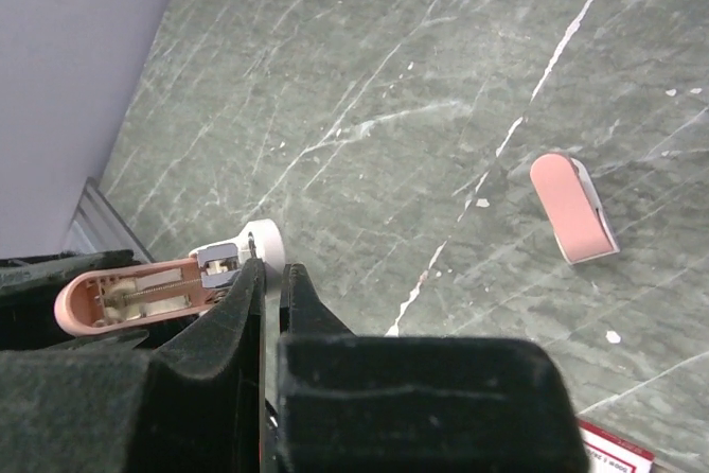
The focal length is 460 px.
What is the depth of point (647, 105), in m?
0.269
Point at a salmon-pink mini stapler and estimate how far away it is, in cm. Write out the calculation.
Position in the image: (560, 176)
Opposite edges: (550, 153), (593, 258)
Size in pixels = sqrt((593 - 550)^2 + (258 - 153)^2) = 113 px
Physical size ≈ 6.4 cm
Depth = focal length * physical size / size in pixels = 460 * 6.4 / 113 = 26.1 cm
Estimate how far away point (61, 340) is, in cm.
21.8
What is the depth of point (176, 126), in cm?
57.8
